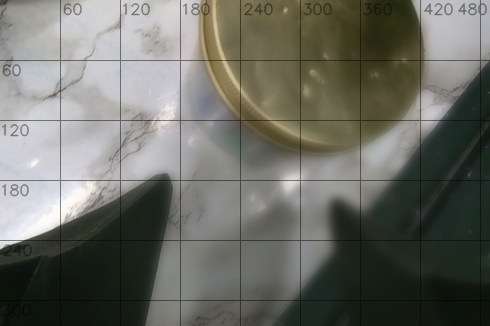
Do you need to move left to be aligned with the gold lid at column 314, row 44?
no

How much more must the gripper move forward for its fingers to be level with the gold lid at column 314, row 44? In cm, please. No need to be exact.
2 cm

